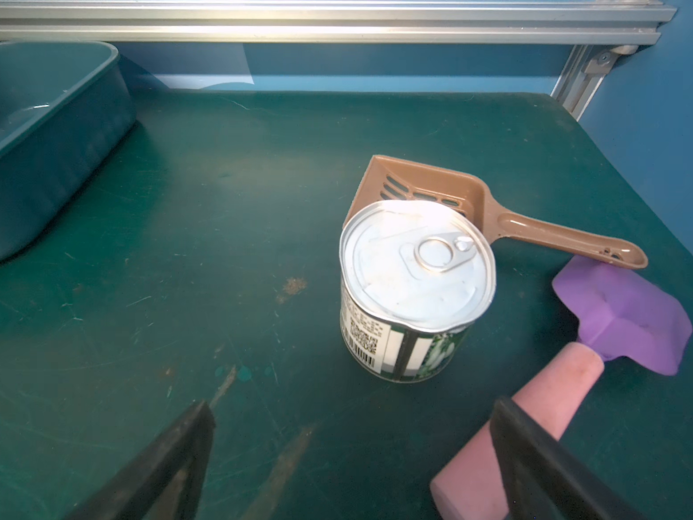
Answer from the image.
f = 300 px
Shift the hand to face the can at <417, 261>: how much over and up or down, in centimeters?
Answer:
3.8 cm right; 1.7 cm up
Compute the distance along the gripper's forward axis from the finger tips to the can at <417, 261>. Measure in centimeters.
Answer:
7.2 cm
